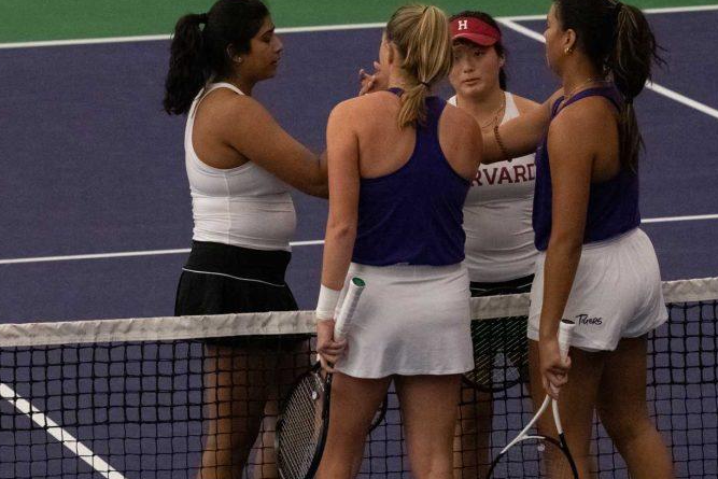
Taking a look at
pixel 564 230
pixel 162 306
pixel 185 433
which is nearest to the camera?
pixel 564 230

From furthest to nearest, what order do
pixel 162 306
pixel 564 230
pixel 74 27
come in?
pixel 74 27, pixel 162 306, pixel 564 230

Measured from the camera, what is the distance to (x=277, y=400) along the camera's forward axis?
548 inches

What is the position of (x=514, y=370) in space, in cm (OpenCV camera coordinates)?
(66, 56, 1774)

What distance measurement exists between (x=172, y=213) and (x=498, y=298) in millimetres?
9682

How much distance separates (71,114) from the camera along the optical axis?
88.8ft

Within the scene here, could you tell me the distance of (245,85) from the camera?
43.7 ft

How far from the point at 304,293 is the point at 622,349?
7.20 meters

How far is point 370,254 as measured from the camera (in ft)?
41.5

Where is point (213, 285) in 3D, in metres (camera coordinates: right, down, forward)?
(-0.47, 0.15, 13.54)

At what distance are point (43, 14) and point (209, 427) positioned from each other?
61.7 ft

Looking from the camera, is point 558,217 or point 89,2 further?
point 89,2

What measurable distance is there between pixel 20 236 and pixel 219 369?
9.12m

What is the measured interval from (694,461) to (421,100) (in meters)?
4.17

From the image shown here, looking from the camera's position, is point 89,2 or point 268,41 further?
point 89,2

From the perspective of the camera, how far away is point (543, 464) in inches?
539

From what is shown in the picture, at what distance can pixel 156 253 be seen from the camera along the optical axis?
21.9 m

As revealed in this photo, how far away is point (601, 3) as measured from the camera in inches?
503

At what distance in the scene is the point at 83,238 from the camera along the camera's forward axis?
22407 mm

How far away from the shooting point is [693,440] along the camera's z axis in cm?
1659

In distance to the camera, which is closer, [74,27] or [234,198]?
[234,198]

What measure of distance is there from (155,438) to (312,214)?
23.3 ft

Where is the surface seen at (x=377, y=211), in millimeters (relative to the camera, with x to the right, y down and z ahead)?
(55, -84, 12548)
